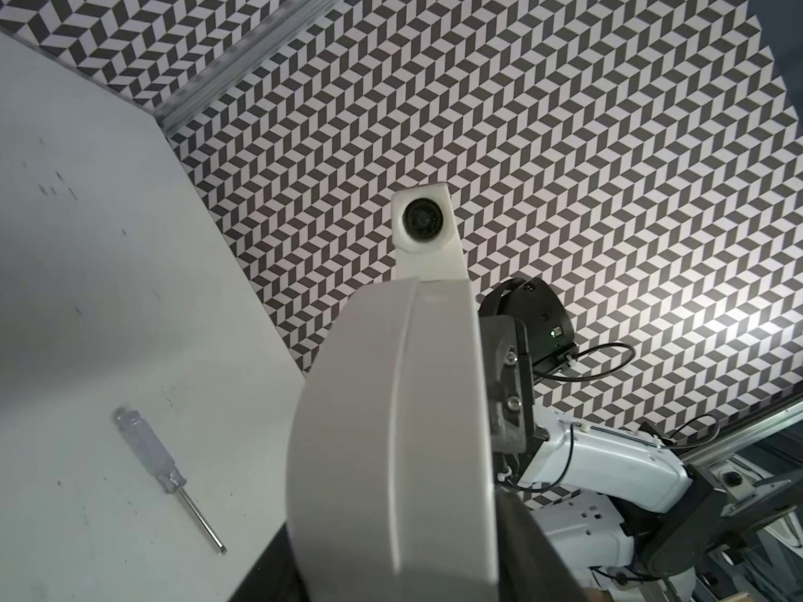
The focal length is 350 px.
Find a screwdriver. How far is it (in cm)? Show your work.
Pixel: (135, 428)
Opposite edges: (120, 408), (223, 553)
Size in the image = √((223 − 120)² + (553 − 408)²) = 178 px
Actual size ≈ 15.9 cm
Depth = focal length × actual size ÷ size in the image = 350 × 15.9 ÷ 178 = 31.3 cm
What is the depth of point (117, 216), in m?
0.425
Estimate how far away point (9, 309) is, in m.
0.266
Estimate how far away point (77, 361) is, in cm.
29.3
